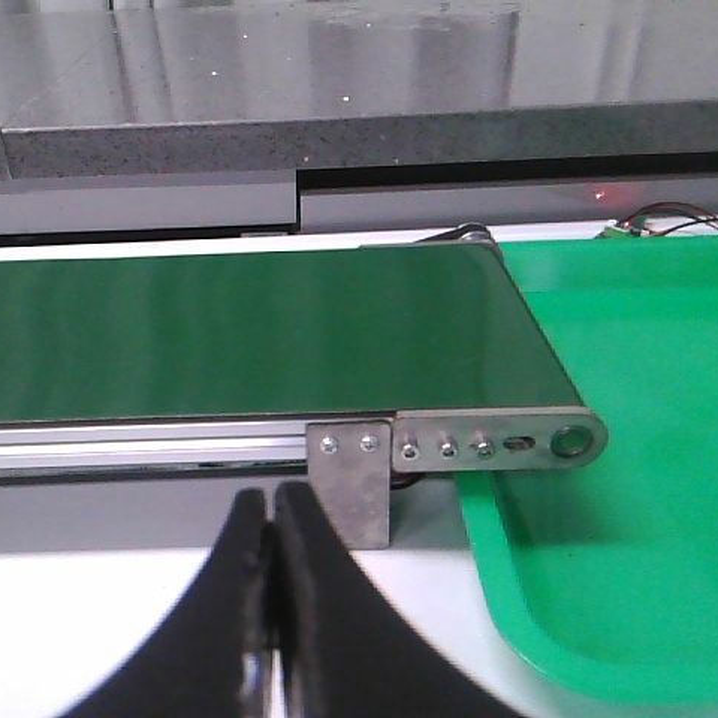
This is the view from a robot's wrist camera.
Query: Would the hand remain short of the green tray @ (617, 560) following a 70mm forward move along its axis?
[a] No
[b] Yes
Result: b
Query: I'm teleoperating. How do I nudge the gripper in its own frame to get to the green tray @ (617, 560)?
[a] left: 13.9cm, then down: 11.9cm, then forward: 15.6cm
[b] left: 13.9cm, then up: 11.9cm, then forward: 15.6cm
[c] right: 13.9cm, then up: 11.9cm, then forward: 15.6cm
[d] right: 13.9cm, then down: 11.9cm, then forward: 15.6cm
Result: d
